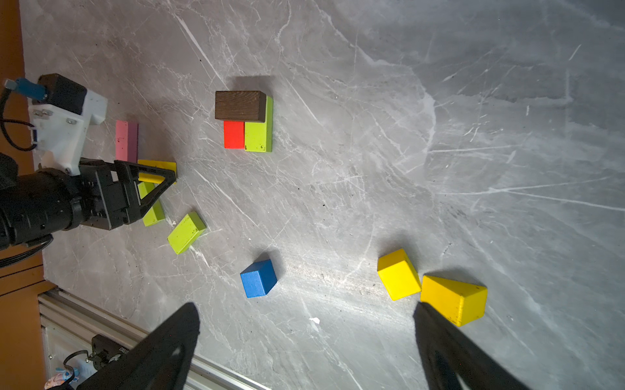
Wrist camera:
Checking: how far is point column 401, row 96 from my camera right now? Around 21.7 cm
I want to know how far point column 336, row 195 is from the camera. Around 24.9 cm
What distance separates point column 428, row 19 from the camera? Around 20.3 cm
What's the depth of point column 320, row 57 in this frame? Around 23.9 cm
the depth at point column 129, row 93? Around 34.4 cm
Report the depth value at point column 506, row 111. Around 19.1 cm
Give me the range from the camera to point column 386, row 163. Around 22.8 cm
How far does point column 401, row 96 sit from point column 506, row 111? Around 8.7 cm
